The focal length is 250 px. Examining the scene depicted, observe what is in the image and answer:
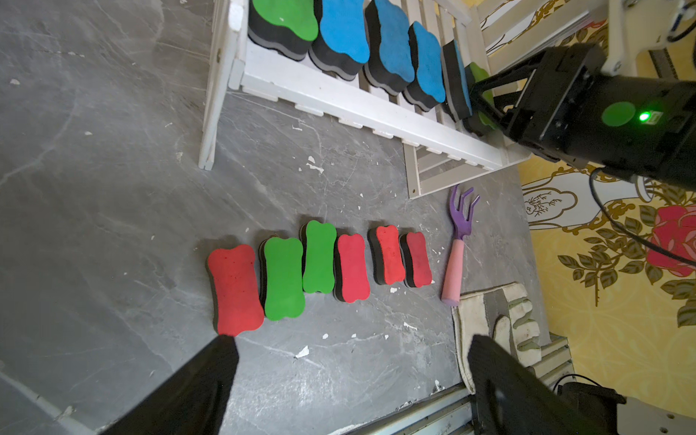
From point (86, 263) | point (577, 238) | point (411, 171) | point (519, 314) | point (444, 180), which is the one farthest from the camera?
point (577, 238)

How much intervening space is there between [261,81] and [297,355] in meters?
0.23

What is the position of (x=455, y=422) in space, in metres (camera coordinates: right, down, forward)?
(0.150, 0.268, 0.354)

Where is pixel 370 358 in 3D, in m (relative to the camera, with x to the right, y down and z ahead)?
(0.027, 0.157, 0.301)

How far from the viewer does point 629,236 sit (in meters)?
0.53

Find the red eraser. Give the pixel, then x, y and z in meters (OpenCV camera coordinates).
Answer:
(234, 290), at (-0.098, 0.059, 0.217)

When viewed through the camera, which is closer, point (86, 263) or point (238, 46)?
point (238, 46)

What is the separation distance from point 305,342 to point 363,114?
217 mm

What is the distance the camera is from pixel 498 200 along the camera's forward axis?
0.56 metres

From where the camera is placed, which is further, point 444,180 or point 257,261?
point 444,180

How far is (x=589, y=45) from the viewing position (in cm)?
16.2

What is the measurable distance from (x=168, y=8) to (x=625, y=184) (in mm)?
863

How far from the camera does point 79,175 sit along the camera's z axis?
191 millimetres

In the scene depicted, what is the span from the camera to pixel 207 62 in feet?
0.85

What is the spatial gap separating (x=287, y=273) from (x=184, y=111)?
179mm

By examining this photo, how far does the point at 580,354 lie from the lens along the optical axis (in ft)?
1.92

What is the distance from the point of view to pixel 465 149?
239 millimetres

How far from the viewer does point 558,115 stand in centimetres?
17.4
